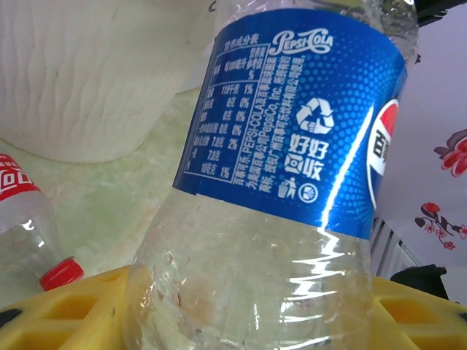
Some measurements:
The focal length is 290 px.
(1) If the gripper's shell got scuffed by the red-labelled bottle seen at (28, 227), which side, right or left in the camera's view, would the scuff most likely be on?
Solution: Left.
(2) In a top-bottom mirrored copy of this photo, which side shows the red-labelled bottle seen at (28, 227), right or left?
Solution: Left.
